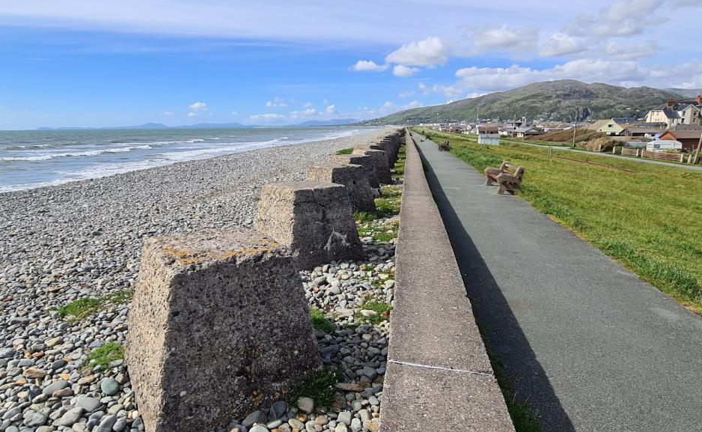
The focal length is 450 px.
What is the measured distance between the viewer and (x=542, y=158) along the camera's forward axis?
38146mm

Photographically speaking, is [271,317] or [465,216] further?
[465,216]

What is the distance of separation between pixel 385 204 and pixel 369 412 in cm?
861

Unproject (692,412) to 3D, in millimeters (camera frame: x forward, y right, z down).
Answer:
(3494, 2445, 1419)

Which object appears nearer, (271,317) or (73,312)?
(271,317)

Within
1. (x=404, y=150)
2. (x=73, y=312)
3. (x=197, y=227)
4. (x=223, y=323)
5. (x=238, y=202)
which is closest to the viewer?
(x=223, y=323)

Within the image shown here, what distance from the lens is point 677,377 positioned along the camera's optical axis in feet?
13.1

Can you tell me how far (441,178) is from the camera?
17.9m

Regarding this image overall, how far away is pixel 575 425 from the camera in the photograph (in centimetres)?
326

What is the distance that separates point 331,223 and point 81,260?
4.79 meters

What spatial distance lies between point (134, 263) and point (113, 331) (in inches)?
117

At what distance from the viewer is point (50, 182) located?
2255 centimetres

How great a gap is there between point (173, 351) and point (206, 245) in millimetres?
837

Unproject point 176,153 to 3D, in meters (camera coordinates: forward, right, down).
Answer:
(48.63, -19.39, -6.86)

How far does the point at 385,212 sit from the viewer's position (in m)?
10.5

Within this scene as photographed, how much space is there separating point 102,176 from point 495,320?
85.6ft

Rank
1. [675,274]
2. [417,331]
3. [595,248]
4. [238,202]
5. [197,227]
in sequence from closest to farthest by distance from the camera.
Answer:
[417,331] < [675,274] < [595,248] < [197,227] < [238,202]

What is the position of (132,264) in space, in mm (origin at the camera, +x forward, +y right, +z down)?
(7369, -3691, 823)

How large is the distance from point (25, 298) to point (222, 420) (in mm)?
4697

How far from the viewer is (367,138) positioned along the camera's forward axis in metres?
73.7

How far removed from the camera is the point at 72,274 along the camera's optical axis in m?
6.98

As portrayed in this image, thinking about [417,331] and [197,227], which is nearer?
[417,331]

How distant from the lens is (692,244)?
9.26 m
